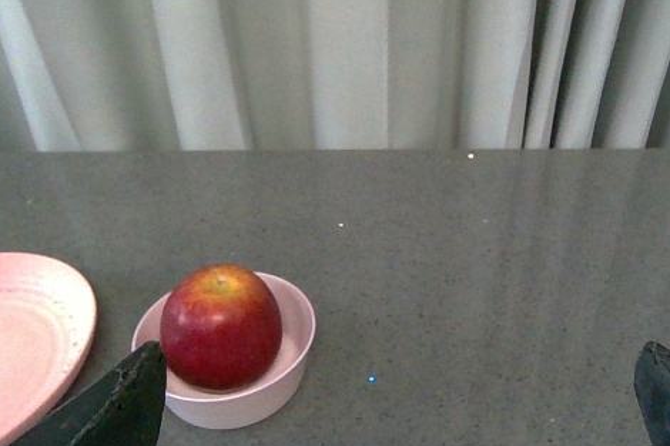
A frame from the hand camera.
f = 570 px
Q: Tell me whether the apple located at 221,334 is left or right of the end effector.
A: left
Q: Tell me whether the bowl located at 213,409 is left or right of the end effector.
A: left
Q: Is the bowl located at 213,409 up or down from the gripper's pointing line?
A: down
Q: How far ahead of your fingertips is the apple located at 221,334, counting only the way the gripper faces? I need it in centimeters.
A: 18.9 centimeters
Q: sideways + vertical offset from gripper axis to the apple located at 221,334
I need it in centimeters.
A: 8.9 centimeters left, 15.6 centimeters down
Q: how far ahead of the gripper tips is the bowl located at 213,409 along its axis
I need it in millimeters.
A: 168 millimeters
